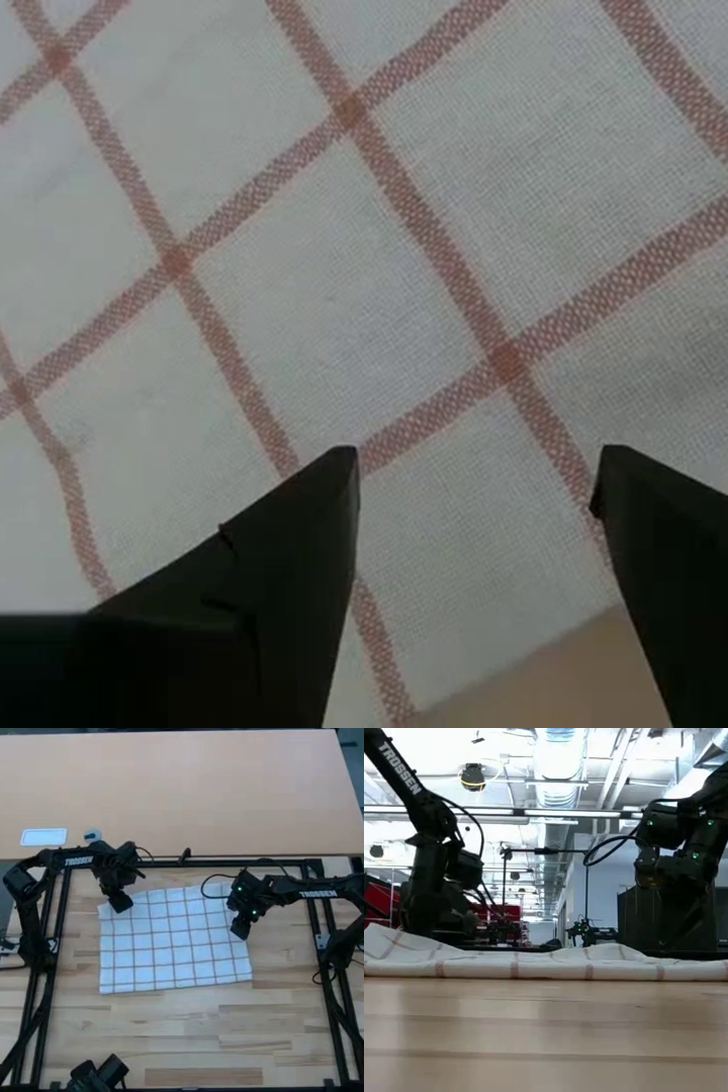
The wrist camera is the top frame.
lateral gap from the gripper to the cloth near (385, 263) - left by 19 millimeters
wrist-cam vertical offset from the gripper axis to the cloth near (385, 263) - up by 25 millimeters
axial distance tip to the cloth near (385, 263) - 53 millimeters
